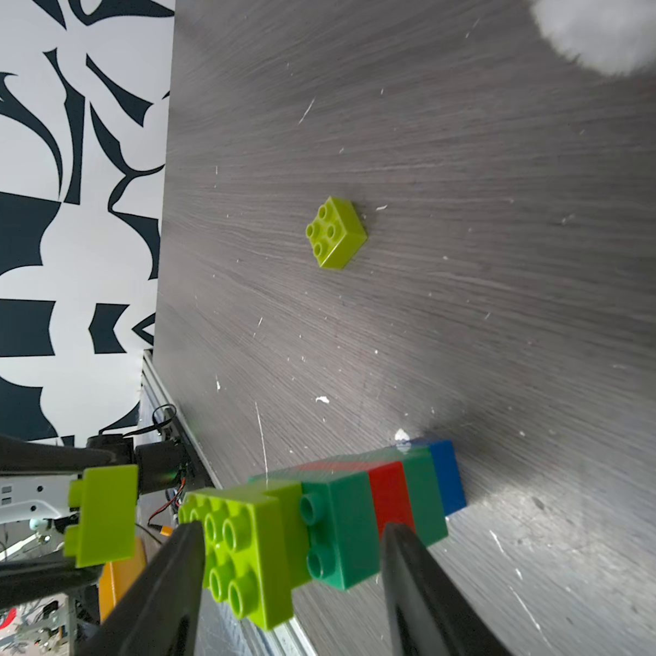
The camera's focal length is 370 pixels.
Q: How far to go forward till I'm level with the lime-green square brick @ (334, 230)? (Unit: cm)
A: 17.7
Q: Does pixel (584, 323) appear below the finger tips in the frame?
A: no
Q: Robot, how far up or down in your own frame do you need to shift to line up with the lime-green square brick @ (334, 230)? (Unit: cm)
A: 3.5 up
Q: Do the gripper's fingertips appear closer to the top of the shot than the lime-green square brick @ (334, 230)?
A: no
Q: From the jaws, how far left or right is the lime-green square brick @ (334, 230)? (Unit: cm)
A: 2.1 to the right
